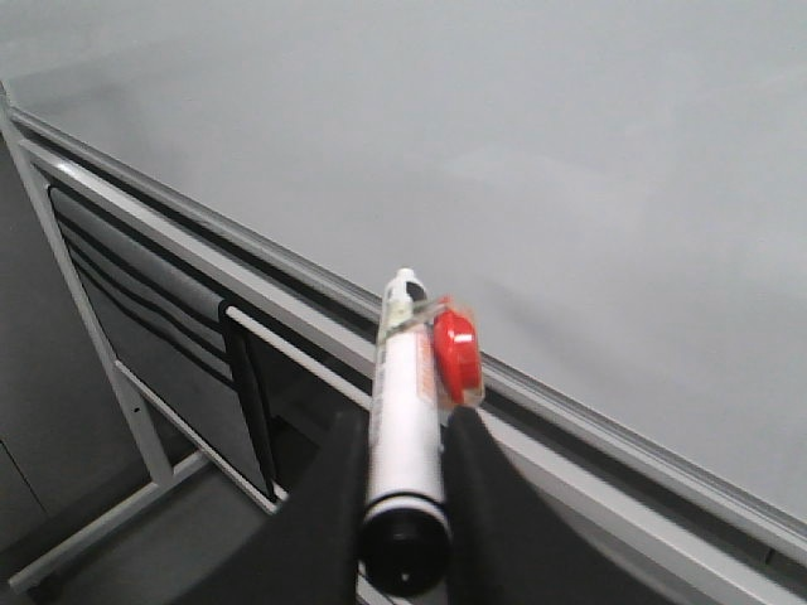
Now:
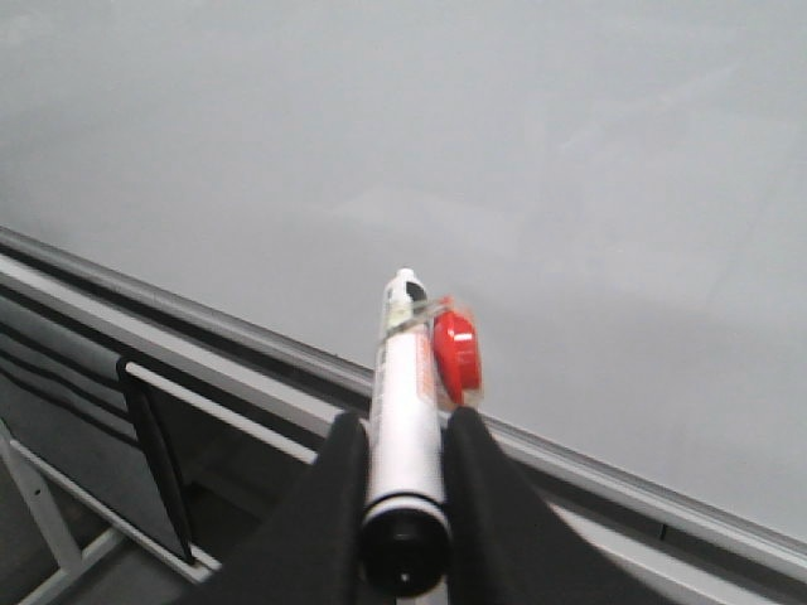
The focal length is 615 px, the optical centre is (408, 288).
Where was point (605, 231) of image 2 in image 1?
out of view
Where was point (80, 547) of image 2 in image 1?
[171, 464]
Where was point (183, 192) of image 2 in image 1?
[297, 142]
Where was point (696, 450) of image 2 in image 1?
out of view
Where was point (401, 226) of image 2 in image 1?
[540, 202]
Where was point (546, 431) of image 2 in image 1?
[684, 451]
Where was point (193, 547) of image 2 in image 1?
[276, 486]
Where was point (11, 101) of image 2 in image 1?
[131, 33]
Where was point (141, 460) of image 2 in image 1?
[234, 399]
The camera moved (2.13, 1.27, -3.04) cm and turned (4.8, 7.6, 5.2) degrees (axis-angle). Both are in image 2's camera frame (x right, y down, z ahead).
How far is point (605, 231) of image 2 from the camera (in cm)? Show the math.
Match in image 1: out of view, so can't triangulate
Depth by eye ≈ 24.0 cm
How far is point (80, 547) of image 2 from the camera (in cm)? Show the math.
Match in image 1: (171, 464)
Lens distortion: small
Without the rotation = (171, 464) rotated by (-4.8, -7.6, -5.2) degrees = (84, 561)
Parallax in y = 561 − 547 = 14 px
Pixels from centre = 561 − 288 = 273 px
Depth = (focal length × move down − pixels from centre × move ahead) ÷ parallax = (615 × 1.27 − 273 × (-3.04)) ÷ 14 = (781.05 − (-829.92)) ÷ 14 = 1610.97 ÷ 14 = 115.1 cm
